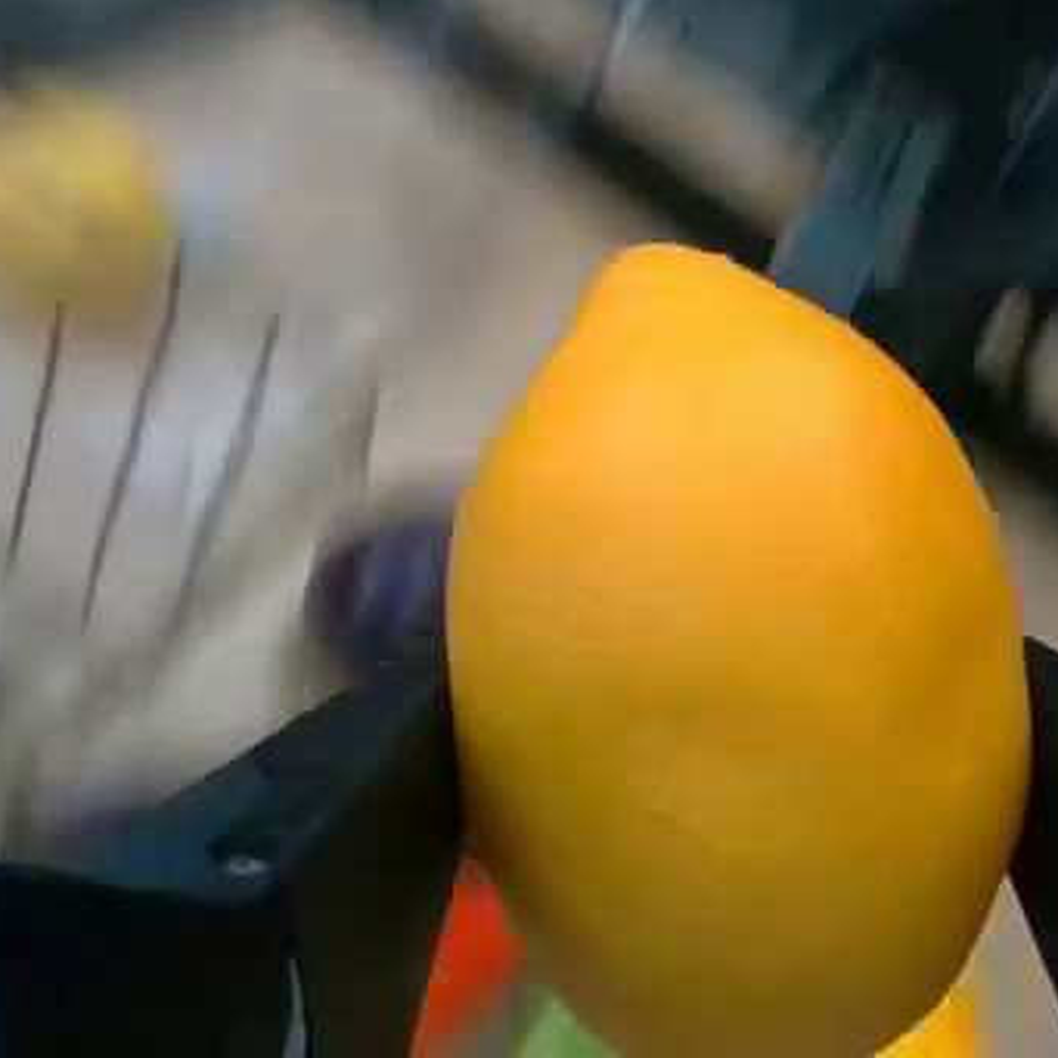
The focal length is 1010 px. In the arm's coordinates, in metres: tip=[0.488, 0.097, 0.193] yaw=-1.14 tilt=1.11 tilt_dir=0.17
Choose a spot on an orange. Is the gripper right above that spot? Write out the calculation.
Orange: at (727, 656)
Where the gripper would land: (728, 683)
Gap right in the picture ~ -0.016 m
Gap up in the picture ~ -0.015 m, after correcting for the viewing angle (in raw pixels, the point is above the landing spot)
Picture right, in the arm's axes = (cos(yaw), sin(yaw)) = (cos(-1.14), sin(-1.14)) = (0.418, -0.909)
Picture up, in the arm's axes = (-sin(yaw), cos(yaw)) = (0.909, 0.418)
Move = gap right * picture right + gap up * picture up = -0.016 * (0.418, -0.909) + (-0.015) * (0.909, 0.418) = (-0.020, 0.008) m
Goal = tip + move = (0.488, 0.097) + (-0.020, 0.008) = (0.468, 0.105) m
Distance to move = sqrt((-0.020)**2 + 0.008**2) = 0.022 m
Lined up (within 0.02 m)? 0.022 >= 0.02, so no
